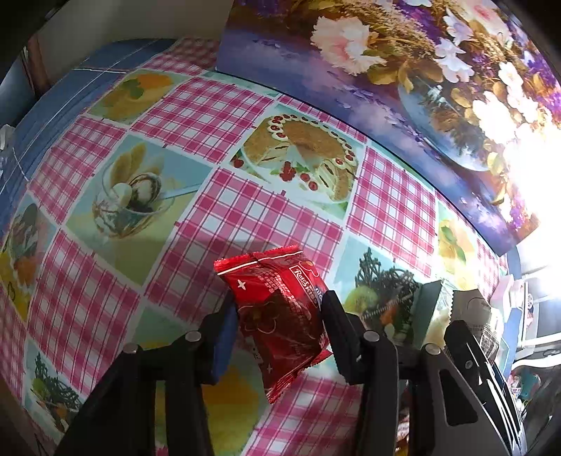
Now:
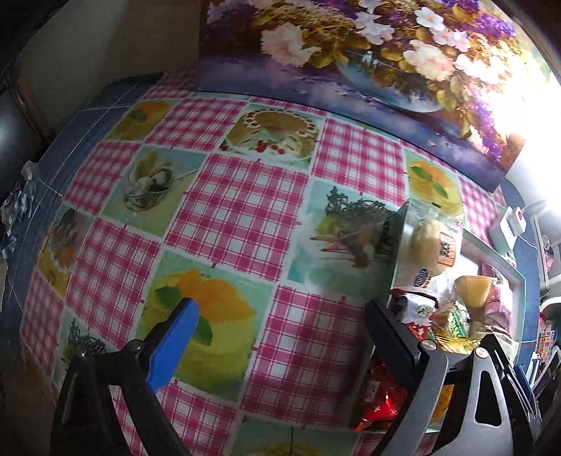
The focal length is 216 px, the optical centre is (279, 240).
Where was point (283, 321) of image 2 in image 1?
[290, 406]
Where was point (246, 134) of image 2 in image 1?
[269, 147]
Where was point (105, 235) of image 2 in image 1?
[68, 260]
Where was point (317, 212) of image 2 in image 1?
[346, 282]
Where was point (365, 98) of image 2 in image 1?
[415, 136]
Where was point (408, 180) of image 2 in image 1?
[437, 243]
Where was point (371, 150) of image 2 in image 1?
[408, 200]
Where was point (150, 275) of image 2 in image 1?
[126, 335]
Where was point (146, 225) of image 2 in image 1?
[120, 261]
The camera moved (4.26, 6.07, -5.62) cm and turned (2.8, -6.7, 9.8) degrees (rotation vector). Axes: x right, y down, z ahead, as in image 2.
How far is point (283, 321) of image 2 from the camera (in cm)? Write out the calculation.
Match in image 1: (290, 406)
Lens distortion: too large to triangulate
Depth by eye ≈ 17.9 cm
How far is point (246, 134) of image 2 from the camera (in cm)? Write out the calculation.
Match in image 1: (269, 147)
Lens distortion: too large to triangulate
Depth by eye ≈ 25.7 cm
